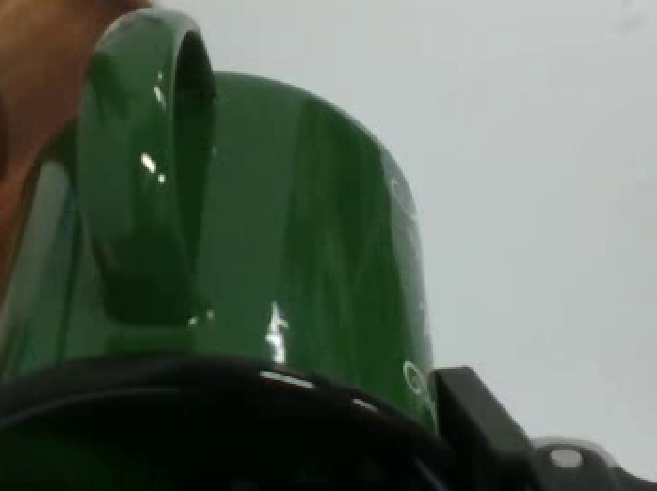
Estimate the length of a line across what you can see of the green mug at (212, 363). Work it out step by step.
Physical size: about 6.5 cm
Edge pixels: (8, 281), (434, 453)
Size in the image = sqrt((434 - 8)^2 + (453 - 281)^2) = 459 px
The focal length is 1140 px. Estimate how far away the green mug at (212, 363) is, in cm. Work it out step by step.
Distance from the camera = focal length * physical size / size in the image = 1140 * 6.5 / 459 = 16.1 cm
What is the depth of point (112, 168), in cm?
13.8
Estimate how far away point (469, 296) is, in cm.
35.5
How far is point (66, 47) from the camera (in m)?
0.358
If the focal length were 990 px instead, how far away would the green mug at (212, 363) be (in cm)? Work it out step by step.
Distance from the camera = focal length * physical size / size in the image = 990 * 6.5 / 459 = 14.0 cm
